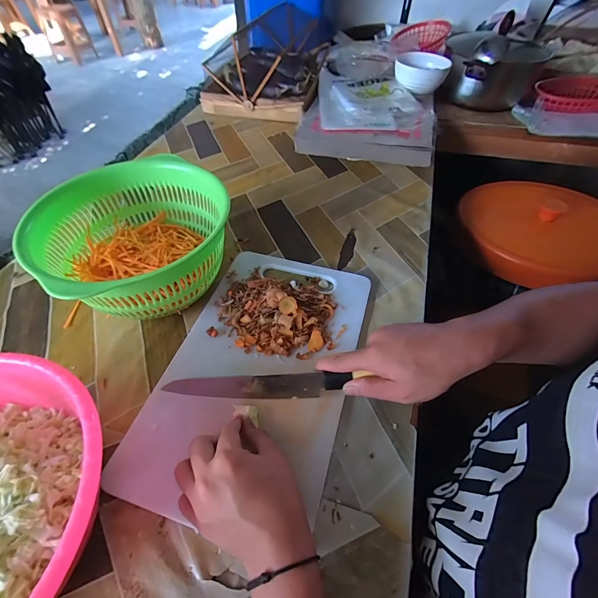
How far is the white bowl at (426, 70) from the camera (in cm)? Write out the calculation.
Endpoints: (394, 66), (451, 66)
True size: about 13.6 cm
Size in the image = 451 - 394 = 57 px
Focal length: about 320 px
Distance = focal length * true size / size in the image = 320 * 13.6 / 57 = 76.4 cm
